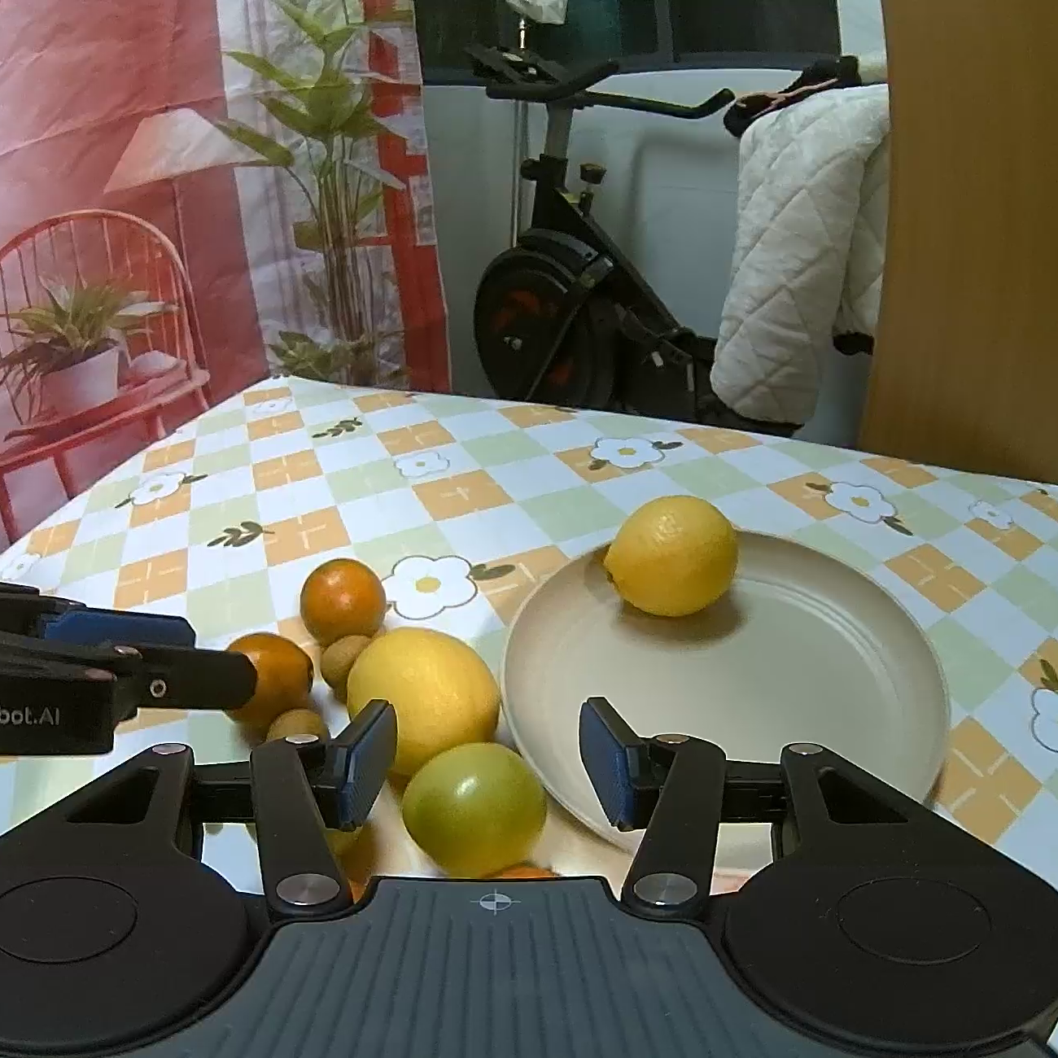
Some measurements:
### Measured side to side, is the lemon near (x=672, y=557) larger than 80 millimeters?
no

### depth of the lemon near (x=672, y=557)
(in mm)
259 millimeters

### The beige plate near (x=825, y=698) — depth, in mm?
233 millimeters

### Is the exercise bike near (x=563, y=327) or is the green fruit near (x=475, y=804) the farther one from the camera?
the exercise bike

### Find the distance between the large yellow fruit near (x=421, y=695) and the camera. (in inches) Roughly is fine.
8 inches

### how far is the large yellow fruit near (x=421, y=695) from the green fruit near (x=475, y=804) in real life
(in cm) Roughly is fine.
5 centimeters

